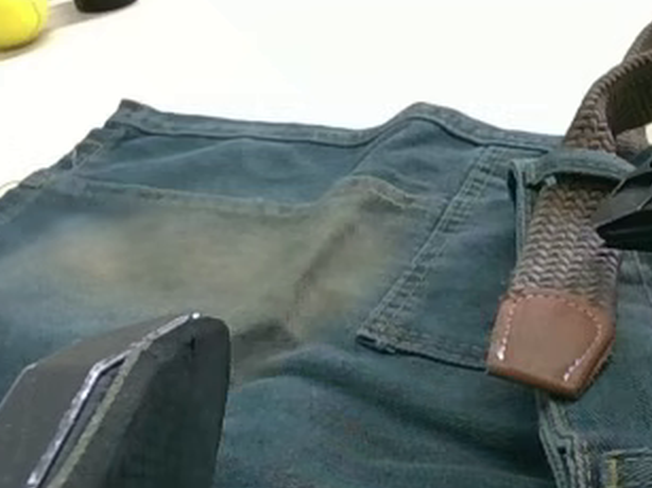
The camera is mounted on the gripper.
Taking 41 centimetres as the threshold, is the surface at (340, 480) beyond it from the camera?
nope

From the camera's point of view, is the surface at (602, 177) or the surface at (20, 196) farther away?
surface at (20, 196)

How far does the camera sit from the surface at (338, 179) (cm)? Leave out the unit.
39.4

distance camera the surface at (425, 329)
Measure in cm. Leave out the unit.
27.9

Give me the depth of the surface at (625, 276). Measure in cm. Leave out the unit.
26.7

